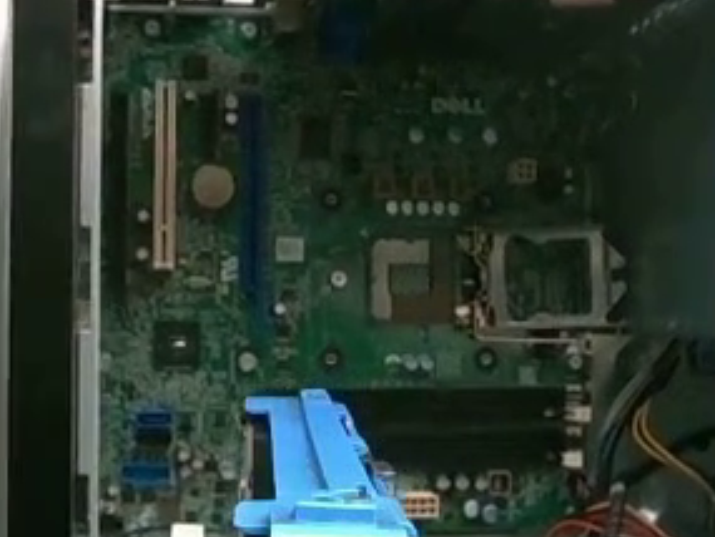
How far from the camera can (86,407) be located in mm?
299

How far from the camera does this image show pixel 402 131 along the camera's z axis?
18.72 inches

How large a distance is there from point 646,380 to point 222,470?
203mm

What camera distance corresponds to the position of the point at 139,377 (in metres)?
0.447

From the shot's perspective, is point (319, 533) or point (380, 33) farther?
point (380, 33)

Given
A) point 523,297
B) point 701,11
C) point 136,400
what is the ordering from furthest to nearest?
point 523,297 → point 136,400 → point 701,11

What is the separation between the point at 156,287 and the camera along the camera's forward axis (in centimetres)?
45.0

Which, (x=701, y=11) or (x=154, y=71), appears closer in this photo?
(x=701, y=11)

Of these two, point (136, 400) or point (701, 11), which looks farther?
point (136, 400)

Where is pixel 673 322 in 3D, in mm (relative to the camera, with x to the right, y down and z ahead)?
(131, 23, 428)

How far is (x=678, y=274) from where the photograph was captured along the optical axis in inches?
16.68

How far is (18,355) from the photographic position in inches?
11.39

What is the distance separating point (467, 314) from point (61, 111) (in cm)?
24.1

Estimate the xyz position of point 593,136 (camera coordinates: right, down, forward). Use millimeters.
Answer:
(113, -64, 492)

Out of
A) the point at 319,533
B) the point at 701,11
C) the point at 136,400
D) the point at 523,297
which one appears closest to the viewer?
the point at 319,533

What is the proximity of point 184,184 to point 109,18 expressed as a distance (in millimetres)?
85

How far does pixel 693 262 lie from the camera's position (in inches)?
16.25

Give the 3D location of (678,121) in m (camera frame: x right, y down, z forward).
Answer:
(0.133, -0.061, 0.426)

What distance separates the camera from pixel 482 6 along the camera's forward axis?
0.374m

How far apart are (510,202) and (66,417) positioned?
0.261 meters

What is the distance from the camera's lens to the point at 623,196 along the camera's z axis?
1.551 feet

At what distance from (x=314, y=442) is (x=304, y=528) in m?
0.046

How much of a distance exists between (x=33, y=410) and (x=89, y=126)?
89 millimetres
